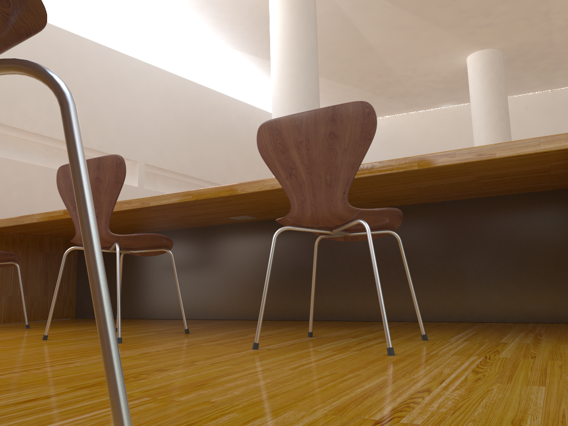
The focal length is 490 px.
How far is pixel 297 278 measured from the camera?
265 cm

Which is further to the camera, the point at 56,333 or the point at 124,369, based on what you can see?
the point at 56,333

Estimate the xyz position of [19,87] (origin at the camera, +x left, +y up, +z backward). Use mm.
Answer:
(2096, 992, -3902)

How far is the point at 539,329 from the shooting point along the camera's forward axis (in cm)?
181

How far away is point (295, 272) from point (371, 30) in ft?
12.9

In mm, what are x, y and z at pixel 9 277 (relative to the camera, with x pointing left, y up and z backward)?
(1726, -406, -3088)

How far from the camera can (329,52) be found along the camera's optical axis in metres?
6.11

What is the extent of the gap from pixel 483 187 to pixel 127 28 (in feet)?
14.5

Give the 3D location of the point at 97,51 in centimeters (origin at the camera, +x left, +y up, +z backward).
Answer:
(175, 152, -463)

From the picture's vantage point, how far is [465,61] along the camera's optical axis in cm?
634

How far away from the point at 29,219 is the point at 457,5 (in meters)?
4.61

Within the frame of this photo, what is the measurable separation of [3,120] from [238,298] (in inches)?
95.5

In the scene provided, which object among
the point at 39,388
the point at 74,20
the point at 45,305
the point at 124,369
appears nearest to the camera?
the point at 39,388

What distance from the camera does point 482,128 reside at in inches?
234

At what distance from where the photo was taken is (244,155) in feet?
22.0

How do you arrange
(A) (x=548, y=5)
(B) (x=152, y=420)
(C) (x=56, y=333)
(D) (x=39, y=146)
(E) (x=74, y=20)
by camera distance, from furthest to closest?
(A) (x=548, y=5) > (E) (x=74, y=20) > (D) (x=39, y=146) > (C) (x=56, y=333) > (B) (x=152, y=420)

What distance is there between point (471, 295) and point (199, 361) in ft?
4.71

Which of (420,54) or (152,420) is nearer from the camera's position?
(152,420)

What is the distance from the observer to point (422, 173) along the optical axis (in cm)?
172

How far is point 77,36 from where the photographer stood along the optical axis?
4.45 metres

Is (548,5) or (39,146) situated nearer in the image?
(39,146)

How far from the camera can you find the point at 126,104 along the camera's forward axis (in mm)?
4881

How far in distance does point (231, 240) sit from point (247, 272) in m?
0.22
